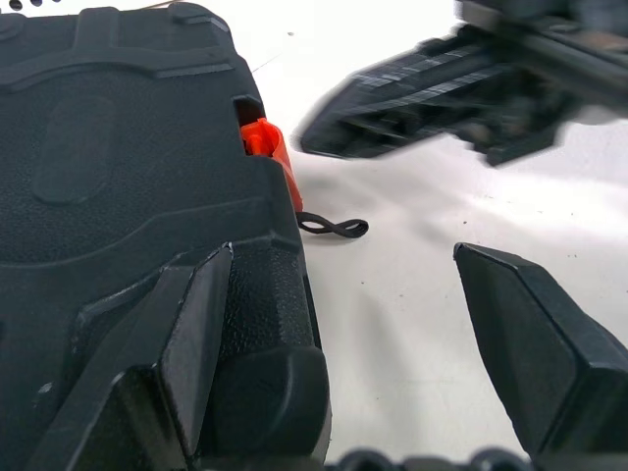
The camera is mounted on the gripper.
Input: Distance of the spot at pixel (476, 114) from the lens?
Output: roughly 0.132 m
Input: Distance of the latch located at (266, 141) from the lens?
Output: roughly 0.137 m
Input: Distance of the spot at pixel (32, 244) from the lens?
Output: roughly 0.101 m
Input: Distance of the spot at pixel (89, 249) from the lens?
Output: roughly 0.101 m
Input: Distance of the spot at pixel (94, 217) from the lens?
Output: roughly 0.107 m
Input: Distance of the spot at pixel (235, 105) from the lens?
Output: roughly 0.143 m
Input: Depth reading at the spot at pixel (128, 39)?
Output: roughly 0.157 m
